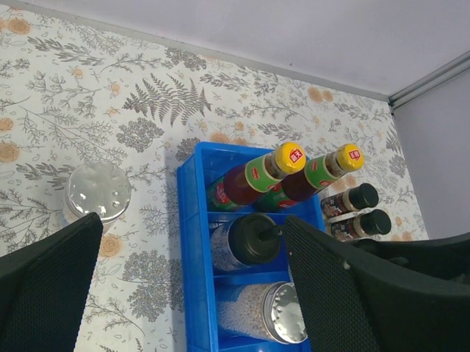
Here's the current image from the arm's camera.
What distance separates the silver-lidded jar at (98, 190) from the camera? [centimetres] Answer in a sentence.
Looking through the camera, the silver-lidded jar at (98, 190) is about 28.0 cm away.
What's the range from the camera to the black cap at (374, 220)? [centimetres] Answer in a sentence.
Looking through the camera, the black cap at (374, 220) is about 48.2 cm away.
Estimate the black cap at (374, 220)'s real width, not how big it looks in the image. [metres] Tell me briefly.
The black cap at (374, 220) is approximately 0.046 m in width.
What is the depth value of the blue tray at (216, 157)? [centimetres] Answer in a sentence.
In camera coordinates, the blue tray at (216, 157) has a depth of 44.9 cm.
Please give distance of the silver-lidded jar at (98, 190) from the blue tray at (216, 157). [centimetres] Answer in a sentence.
The vector from the silver-lidded jar at (98, 190) to the blue tray at (216, 157) has a length of 20.8 cm.
